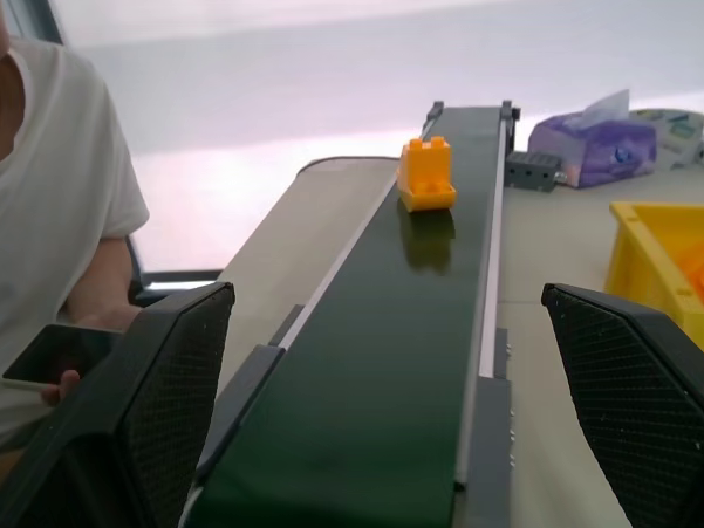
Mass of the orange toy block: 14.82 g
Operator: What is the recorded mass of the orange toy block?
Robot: The recorded mass of the orange toy block is 14.82 g.
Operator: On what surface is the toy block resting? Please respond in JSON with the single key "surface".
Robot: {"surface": "conveyor belt"}
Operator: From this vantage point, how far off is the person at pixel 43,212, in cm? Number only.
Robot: 55.4
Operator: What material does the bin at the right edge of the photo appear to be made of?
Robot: The bin appears to be made of plastic.
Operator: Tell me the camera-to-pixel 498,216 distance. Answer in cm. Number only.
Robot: 31.9
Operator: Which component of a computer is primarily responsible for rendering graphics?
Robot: The graphics processing unit (GPU)
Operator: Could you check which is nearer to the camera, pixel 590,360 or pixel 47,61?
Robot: pixel 590,360
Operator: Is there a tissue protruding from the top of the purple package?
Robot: Yes, there is.
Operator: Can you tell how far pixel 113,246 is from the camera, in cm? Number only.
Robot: 68.6
